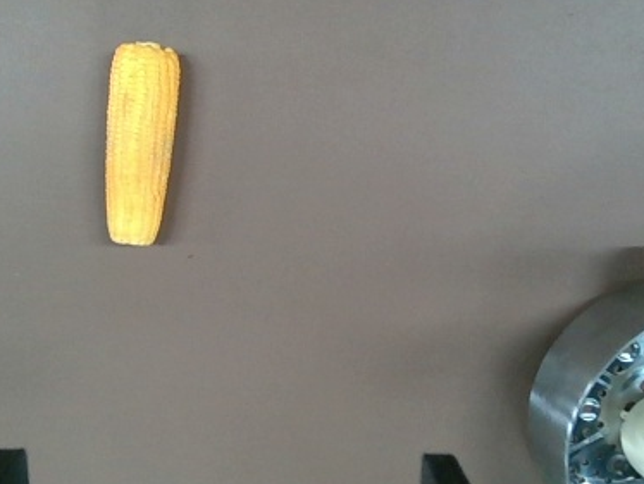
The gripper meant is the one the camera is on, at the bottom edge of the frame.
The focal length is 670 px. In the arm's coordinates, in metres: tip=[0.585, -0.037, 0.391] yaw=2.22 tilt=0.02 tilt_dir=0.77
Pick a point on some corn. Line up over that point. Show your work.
Corn: pixel (142, 111)
Spot straight below the gripper: (256, 236)
Gap right in the picture ≈ -0.082 m
Gap up in the picture ≈ 0.102 m
Picture right, in the arm's axes = (cos(yaw), sin(yaw)) = (cos(2.22), sin(2.22)) = (-0.605, 0.797)
Picture up, in the arm's axes = (-sin(yaw), cos(yaw)) = (-0.797, -0.605)
Move = gap right * picture right + gap up * picture up = -0.082 * (-0.605, 0.797) + 0.102 * (-0.797, -0.605) = (-0.032, -0.127) m
Target = tip + move = (0.585, -0.037) + (-0.032, -0.127) = (0.553, -0.164) m
Distance to move = sqrt((-0.032)^2 + (-0.127)^2) = 0.131 m
Already lined up (within 0.02 m)? 0.131 >= 0.02, so no
